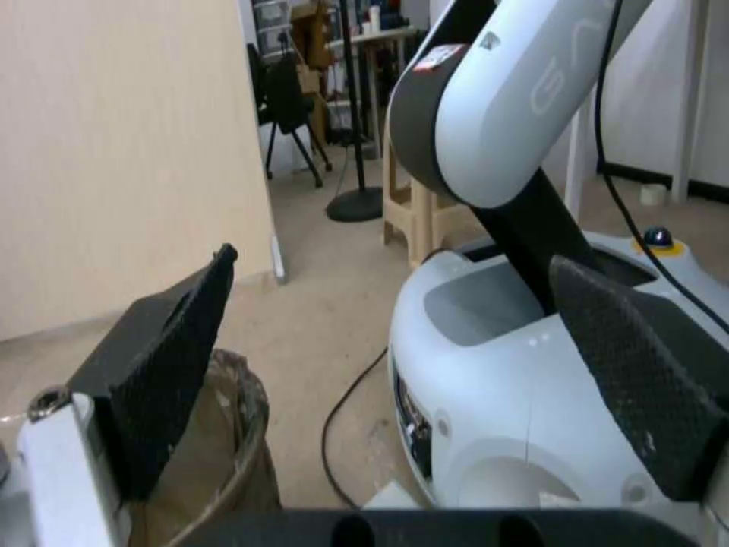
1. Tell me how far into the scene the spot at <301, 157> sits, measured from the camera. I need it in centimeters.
298.1 cm, roughly.
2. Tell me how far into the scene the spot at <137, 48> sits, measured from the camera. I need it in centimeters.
118.3 cm, roughly.
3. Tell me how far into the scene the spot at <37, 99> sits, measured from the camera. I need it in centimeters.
114.0 cm, roughly.
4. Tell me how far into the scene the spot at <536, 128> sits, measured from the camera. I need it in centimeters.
39.7 cm, roughly.
